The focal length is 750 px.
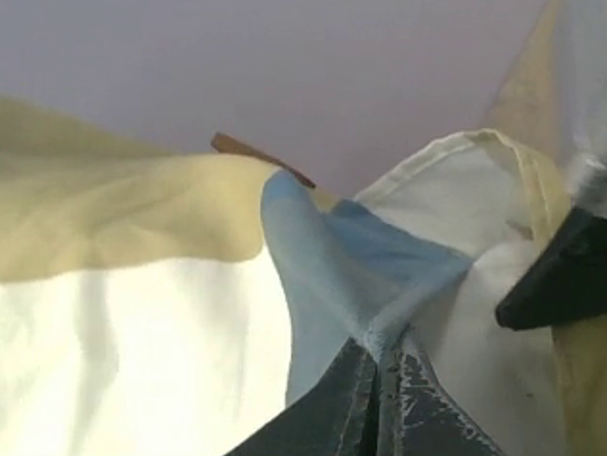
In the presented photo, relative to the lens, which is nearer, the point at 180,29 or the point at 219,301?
the point at 219,301

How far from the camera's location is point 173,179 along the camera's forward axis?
0.271 m

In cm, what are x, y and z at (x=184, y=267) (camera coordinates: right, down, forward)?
(-3.7, 1.2, 24.5)

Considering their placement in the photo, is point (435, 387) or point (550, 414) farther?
point (550, 414)

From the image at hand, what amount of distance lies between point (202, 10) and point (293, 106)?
4.58 inches

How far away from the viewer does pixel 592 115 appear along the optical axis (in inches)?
3.67

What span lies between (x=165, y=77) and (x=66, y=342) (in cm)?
38.2

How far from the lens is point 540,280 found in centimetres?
22.0

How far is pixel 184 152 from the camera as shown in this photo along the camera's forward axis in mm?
620

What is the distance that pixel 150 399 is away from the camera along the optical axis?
23.1 cm

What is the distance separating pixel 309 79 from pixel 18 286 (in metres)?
0.445

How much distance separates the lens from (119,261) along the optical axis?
10.06 inches

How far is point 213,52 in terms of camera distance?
2.016 feet

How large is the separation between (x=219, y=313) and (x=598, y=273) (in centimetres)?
11.5

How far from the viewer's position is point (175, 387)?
8.99 inches

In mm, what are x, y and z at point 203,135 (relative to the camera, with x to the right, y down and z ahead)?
(-79, -76, 628)

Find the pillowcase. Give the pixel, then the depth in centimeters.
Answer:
(54, 305), 25.7 centimeters
